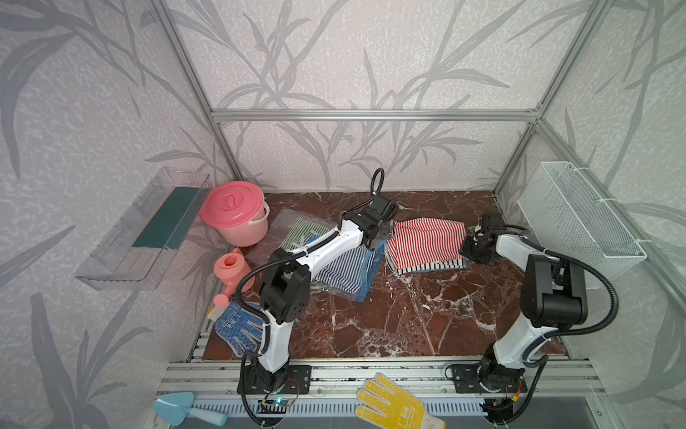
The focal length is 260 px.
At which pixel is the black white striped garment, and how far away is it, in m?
(458, 264), 0.970 m
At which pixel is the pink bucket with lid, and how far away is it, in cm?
(239, 212), 91.0 cm
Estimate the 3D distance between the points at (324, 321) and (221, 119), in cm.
80.9
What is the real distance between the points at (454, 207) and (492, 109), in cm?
41.5
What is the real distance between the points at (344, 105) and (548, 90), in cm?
70.0
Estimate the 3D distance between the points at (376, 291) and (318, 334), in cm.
23.8
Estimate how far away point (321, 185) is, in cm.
125.2
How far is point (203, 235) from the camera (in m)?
0.96
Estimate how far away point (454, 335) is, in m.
0.84
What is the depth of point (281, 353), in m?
0.62
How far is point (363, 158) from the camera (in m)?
1.14
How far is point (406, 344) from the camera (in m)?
0.82
